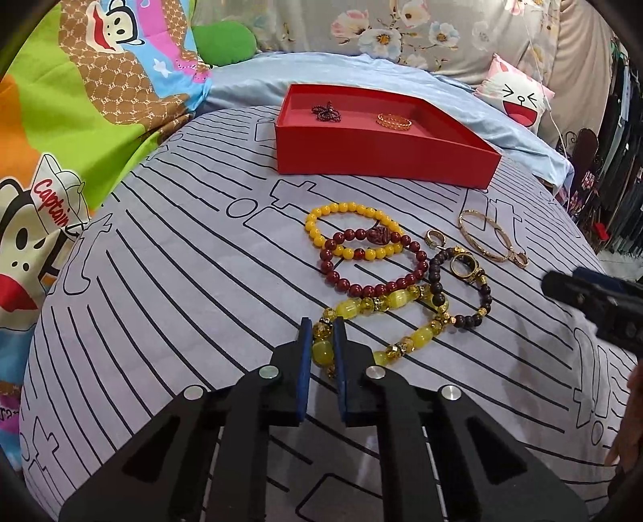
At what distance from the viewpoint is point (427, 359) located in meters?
0.119

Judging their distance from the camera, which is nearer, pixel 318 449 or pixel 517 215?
pixel 318 449

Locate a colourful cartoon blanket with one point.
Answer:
(60, 121)

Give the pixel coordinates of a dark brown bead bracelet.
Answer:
[438, 291]

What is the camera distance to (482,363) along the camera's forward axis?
116 millimetres

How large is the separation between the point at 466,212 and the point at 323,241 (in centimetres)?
14.6

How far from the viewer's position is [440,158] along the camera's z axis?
0.688 feet

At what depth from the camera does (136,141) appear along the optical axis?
262 mm

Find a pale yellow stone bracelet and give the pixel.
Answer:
[386,307]

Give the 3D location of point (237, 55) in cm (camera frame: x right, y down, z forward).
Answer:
(-36.3, -88.5, 74.3)

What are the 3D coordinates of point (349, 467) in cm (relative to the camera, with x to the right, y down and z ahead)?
(1.2, 9.3, 8.2)

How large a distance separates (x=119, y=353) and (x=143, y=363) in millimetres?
21

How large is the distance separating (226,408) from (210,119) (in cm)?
43.0

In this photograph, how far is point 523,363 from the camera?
113 mm

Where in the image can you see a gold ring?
(394,121)

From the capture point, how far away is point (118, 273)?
13.6cm

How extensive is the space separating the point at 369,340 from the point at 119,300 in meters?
0.163

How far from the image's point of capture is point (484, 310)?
13.7 centimetres

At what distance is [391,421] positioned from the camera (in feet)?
0.174

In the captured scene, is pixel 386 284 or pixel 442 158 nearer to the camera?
pixel 386 284

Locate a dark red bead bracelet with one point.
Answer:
(374, 285)

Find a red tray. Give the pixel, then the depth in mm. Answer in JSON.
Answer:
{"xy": [382, 159], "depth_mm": 212}

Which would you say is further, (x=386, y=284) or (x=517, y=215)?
(x=517, y=215)
